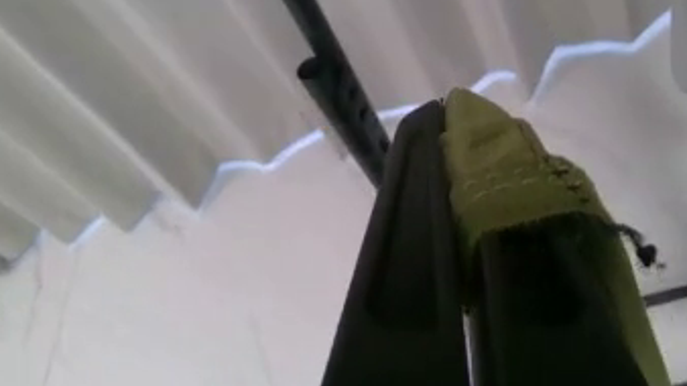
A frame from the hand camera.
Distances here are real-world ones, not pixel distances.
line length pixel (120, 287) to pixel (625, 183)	1.05 m
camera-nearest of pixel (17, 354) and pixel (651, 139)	pixel (651, 139)
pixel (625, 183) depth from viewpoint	1.13 m
